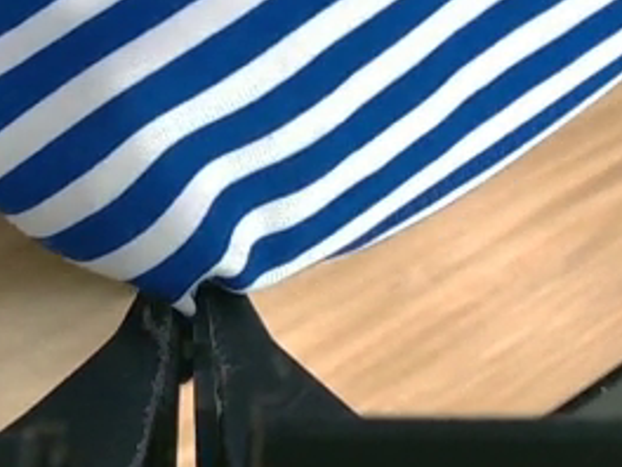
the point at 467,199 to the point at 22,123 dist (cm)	9.9
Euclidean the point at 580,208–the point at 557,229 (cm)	0.7
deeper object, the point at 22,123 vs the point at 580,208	point at 580,208
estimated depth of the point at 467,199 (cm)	18.6
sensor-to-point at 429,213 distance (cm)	17.6
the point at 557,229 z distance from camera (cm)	20.9
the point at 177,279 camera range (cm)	13.1
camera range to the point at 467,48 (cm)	15.2
